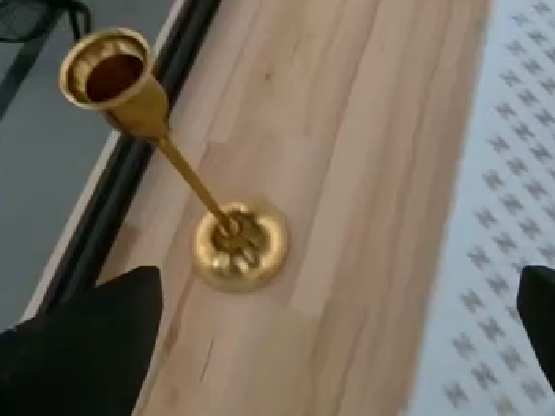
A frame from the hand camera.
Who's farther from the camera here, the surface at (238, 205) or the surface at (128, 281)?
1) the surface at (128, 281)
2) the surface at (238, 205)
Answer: 2) the surface at (238, 205)
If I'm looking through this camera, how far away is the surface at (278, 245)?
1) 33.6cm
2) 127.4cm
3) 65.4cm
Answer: 1) 33.6cm
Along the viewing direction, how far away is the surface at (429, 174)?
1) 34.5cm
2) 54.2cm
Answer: 1) 34.5cm
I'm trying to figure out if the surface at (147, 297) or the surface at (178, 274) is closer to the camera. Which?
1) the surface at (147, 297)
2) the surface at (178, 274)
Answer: 1) the surface at (147, 297)
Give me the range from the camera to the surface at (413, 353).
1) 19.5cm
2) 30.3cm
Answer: 2) 30.3cm
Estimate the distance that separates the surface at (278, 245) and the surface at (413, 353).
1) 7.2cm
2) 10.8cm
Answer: 2) 10.8cm
